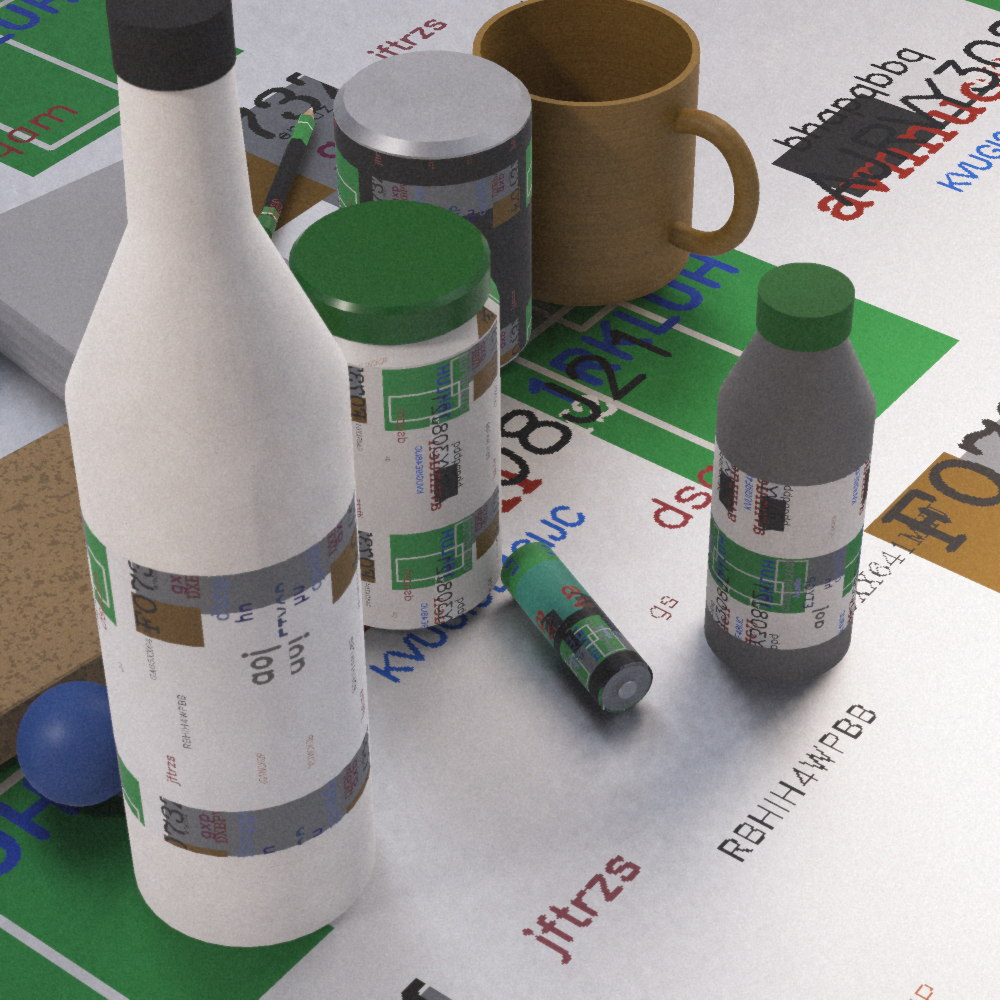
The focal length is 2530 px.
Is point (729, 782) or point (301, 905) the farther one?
point (729, 782)

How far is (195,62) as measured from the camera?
0.602 metres

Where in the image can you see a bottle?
(220, 519)

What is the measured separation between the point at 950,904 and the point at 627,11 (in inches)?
16.56

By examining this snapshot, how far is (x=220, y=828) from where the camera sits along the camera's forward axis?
28.97 inches

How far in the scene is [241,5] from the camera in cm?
122.1

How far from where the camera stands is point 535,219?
3.299ft

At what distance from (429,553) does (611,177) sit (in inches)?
8.29

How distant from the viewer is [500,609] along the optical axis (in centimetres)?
88.6

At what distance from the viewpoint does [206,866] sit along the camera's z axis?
74.8 centimetres

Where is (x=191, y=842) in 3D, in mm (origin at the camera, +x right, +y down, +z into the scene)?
(-90, 100, 743)

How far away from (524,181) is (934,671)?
242 millimetres

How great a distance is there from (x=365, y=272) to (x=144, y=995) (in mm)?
234

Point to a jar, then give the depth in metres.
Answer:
(415, 400), 0.808 metres

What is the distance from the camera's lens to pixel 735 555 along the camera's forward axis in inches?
32.71

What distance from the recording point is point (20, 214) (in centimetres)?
102.9

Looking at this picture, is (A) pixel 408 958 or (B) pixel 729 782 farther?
(B) pixel 729 782

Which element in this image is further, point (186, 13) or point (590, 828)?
point (590, 828)

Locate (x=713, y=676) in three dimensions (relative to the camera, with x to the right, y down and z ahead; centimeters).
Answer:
(7.2, 6.0, 85.9)
